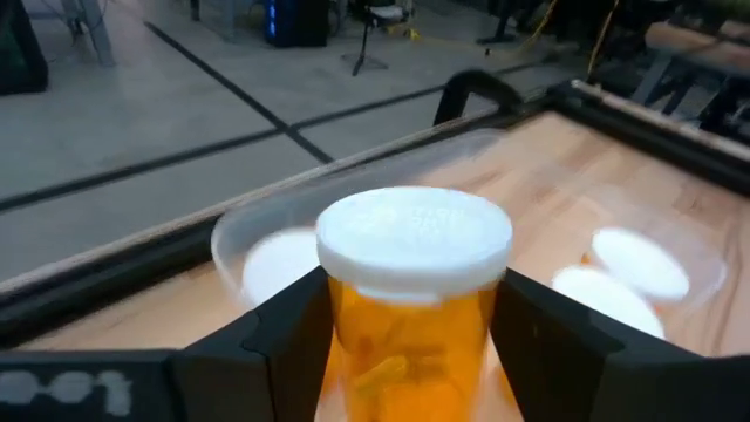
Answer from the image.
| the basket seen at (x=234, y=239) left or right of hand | Left |
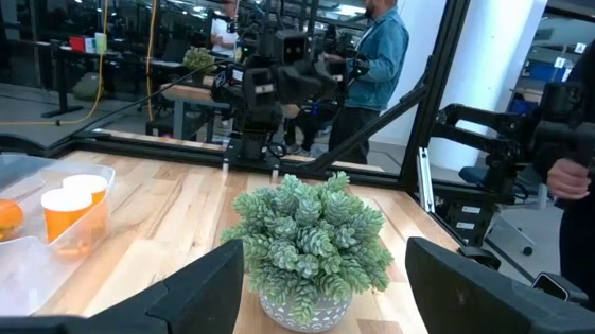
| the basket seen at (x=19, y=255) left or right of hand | Left |
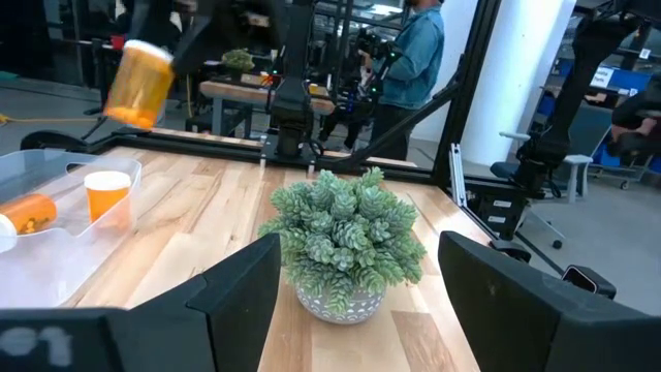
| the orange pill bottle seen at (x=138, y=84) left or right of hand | Left |
